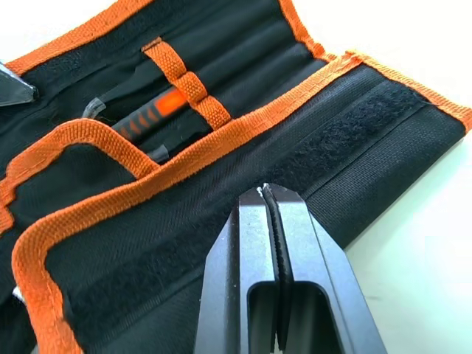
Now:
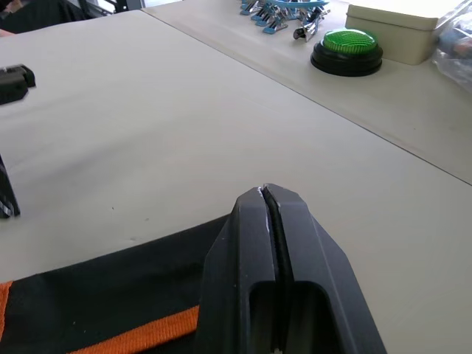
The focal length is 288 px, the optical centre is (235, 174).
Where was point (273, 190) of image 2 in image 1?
on the gripper
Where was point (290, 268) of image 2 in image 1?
on the gripper
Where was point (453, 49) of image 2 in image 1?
out of view
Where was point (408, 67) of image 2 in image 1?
out of view
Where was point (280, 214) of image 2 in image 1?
on the gripper
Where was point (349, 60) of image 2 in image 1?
out of view
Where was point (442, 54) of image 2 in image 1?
out of view
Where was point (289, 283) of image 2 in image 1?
on the gripper
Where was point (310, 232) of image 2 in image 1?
on the gripper
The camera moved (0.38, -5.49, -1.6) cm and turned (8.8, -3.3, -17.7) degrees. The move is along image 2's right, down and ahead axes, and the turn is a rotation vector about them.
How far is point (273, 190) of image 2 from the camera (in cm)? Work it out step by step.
In image 1: it moves with the camera, so can't triangulate
Estimated depth ~ 8.5 cm
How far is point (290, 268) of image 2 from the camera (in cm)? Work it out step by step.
In image 1: it moves with the camera, so can't triangulate
Estimated depth ~ 6.0 cm
